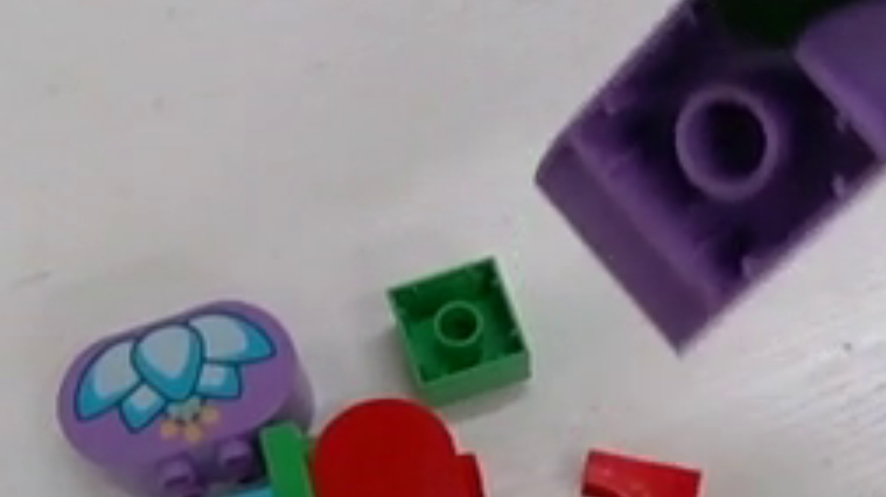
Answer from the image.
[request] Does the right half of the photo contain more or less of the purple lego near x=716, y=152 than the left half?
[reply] more
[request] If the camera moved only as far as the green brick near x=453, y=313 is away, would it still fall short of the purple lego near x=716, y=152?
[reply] no
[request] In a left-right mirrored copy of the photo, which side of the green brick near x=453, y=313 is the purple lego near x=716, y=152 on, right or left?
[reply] left
